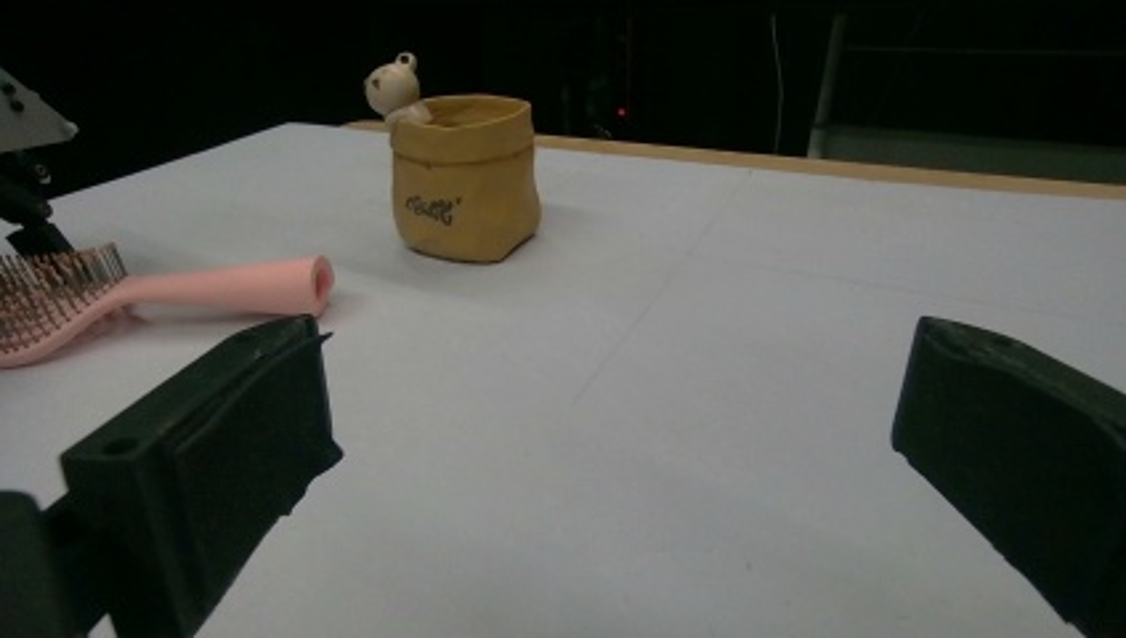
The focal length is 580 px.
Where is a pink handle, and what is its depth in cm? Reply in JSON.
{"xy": [272, 285], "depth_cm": 27.0}
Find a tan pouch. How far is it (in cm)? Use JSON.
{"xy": [463, 168], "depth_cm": 29.2}
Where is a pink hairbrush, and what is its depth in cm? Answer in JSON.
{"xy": [65, 288], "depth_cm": 28.3}
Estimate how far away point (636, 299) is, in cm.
28.1
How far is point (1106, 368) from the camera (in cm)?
21.5
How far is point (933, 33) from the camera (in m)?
1.36
